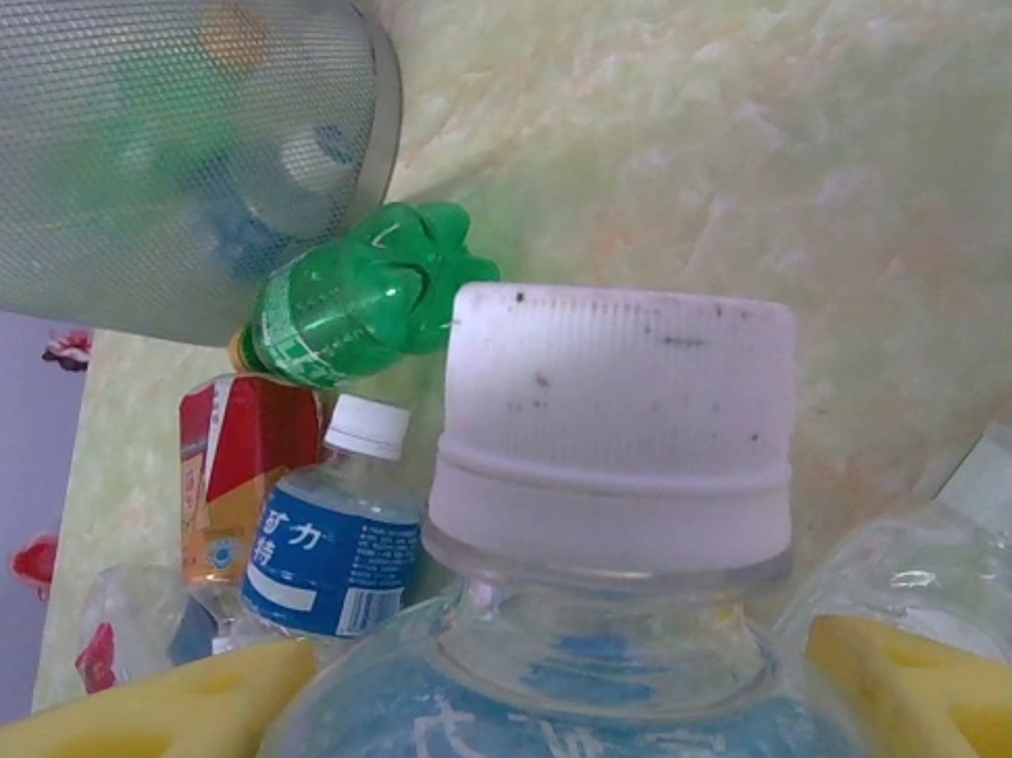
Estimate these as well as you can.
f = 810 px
[request] Is the white cap at (619, 419) too wide for a 7cm grip? True or false?
[reply] false
[request] Using the blue-labelled bottle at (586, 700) as the origin, is the white cap at (619, 419) up or down along the image's vertical axis?
[reply] up
